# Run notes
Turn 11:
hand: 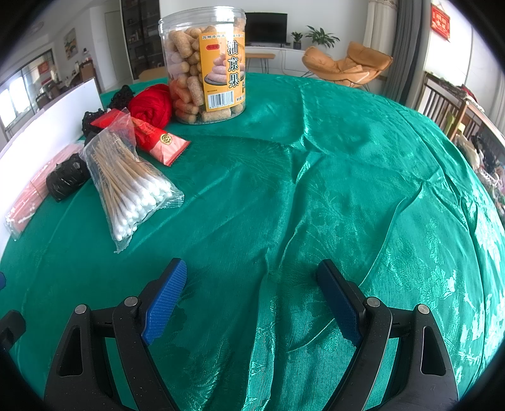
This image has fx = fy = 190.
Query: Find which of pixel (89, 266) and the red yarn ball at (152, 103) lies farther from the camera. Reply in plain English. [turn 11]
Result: Looks like the red yarn ball at (152, 103).
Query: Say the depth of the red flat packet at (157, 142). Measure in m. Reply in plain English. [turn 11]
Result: Around 0.170 metres.
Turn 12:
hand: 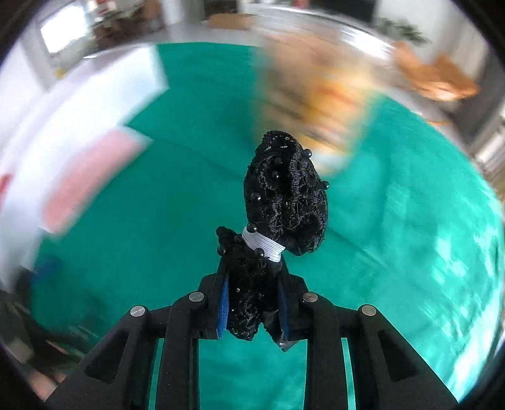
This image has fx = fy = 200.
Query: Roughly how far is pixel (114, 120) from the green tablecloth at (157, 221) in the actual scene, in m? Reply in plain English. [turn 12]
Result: 0.218 metres
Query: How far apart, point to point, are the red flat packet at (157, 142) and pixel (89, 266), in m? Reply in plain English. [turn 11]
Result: It's about 0.132 metres.
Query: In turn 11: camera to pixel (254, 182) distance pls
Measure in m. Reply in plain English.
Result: 0.158 metres.
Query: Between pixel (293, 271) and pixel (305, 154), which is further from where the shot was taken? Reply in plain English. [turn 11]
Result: Pixel (305, 154) is further away.
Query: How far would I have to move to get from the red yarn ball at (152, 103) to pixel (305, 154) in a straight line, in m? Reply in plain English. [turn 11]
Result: Around 0.184 metres.
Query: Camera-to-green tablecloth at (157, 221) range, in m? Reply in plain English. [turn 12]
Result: Estimated at 0.176 metres.
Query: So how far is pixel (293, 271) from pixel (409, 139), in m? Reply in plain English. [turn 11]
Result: The distance is about 0.304 metres.
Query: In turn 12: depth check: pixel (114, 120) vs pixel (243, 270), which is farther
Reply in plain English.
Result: Looks like pixel (114, 120).
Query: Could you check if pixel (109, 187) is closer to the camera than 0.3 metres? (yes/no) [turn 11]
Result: Yes.
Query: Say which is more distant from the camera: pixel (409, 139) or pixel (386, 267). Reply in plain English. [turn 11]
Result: Pixel (409, 139) is deeper.
